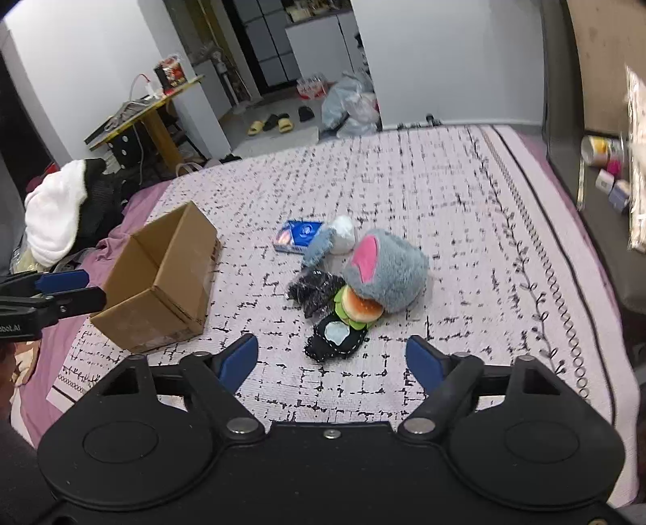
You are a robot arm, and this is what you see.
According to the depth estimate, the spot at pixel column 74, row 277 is 0.20 metres from the camera.
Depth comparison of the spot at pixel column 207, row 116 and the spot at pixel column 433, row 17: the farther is the spot at pixel column 207, row 116.
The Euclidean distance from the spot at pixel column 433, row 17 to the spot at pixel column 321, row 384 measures 1.55 metres.
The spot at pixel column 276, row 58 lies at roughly 2.77 metres from the camera.
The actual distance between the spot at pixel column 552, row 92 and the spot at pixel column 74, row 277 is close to 0.86 metres.
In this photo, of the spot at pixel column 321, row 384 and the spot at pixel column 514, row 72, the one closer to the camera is the spot at pixel column 321, row 384.
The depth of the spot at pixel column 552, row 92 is 0.44 metres.
